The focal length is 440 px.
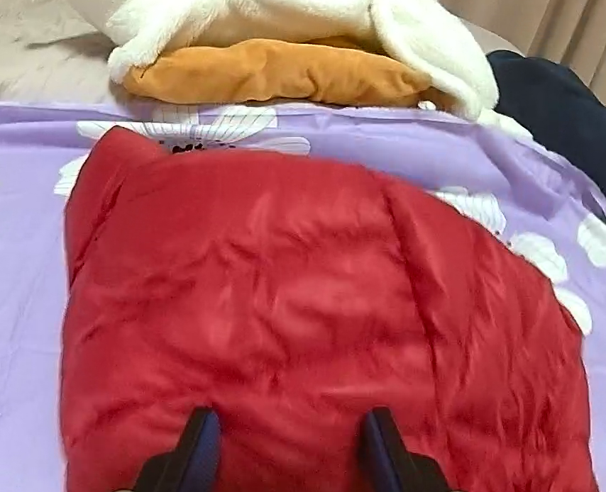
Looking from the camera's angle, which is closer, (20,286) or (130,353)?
(130,353)

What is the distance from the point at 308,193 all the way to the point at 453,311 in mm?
59

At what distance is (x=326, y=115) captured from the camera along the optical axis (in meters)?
0.41

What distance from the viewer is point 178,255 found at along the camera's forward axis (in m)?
0.13

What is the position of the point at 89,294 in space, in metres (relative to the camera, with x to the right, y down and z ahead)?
(-0.075, 0.015, 0.139)

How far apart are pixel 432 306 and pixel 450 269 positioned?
15mm

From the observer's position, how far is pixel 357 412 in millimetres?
111

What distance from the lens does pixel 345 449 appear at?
0.10 meters

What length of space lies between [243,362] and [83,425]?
5.5 centimetres

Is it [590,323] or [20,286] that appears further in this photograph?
[590,323]

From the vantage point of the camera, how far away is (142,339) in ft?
0.41

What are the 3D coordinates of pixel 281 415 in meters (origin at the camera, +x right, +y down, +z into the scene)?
(-0.006, 0.044, 0.108)

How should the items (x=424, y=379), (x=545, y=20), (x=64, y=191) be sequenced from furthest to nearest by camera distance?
(x=545, y=20) → (x=64, y=191) → (x=424, y=379)

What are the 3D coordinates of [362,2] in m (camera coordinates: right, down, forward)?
(0.062, -0.261, 0.407)

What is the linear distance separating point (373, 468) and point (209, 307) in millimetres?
65

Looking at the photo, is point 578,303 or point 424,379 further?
point 578,303

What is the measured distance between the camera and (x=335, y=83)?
1.312 feet

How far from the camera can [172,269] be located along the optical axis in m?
0.13

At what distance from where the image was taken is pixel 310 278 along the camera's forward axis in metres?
0.12

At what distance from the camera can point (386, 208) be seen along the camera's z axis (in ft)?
0.45

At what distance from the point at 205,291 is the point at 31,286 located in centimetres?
19.8

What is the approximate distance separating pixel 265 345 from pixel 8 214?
0.30 meters

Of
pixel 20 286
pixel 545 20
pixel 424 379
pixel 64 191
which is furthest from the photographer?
pixel 545 20
